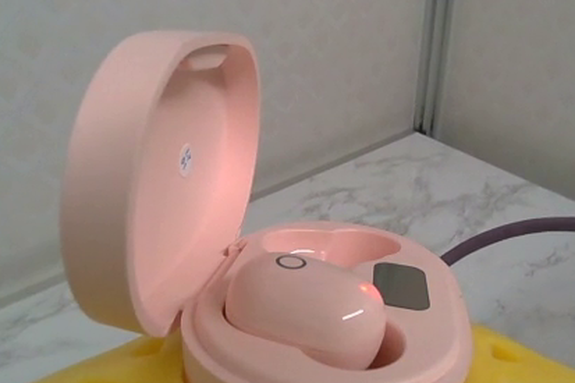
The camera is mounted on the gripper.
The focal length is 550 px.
Input: For a robot that picked up the pink earbud, which way would it carry it to reach the pink charging case at column 162, row 153, left or right in the frame?
Output: left
Input: Up or down: where is the pink earbud in the image relative to the pink charging case at column 162, row 153?
Output: down
